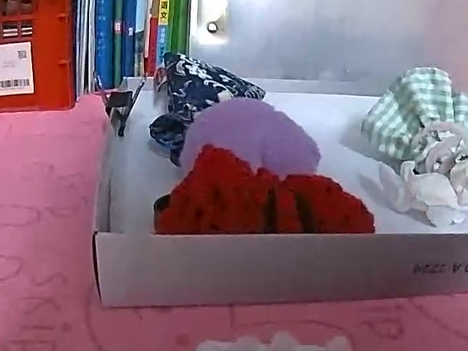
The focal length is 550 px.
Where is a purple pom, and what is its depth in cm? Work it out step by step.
Location: (261, 139)
Endpoints: (185, 135), (313, 138)
Size in the image = √((313 − 185)² + (138 − 135)²) = 128 px
Physical size ≈ 7.4 cm
Distance = focal length × physical size ÷ size in the image = 550 × 7.4 ÷ 128 = 31.8 cm
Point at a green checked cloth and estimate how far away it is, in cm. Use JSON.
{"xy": [421, 113], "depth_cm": 32.8}
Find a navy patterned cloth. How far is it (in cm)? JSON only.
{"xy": [195, 88], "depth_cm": 33.9}
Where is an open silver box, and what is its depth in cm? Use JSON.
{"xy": [370, 268], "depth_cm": 22.5}
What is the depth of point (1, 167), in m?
0.316
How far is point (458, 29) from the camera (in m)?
0.448
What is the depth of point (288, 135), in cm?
30.4
